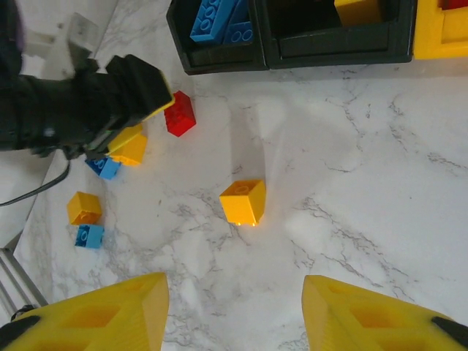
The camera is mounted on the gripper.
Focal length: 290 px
- Length of the straight line joining the yellow lego at (243, 200) and the blue brick at (213, 14)? Roughly is fine.
- 0.22 m.
- How far apart, point to point, are the yellow cube at (130, 153) and the blue lego at (90, 234)? Roughly is fine.
- 0.12 m.
- 0.061 m of clearance, enough for the blue lego at (90, 234)? True or false?
- True.
- Quick one: is the yellow lego at (243, 200) under 0.03 m wide? True or false?
- False.
- For this image, determine the depth of the yellow cube at (130, 153). Roughly is fine.
- 0.39 m.
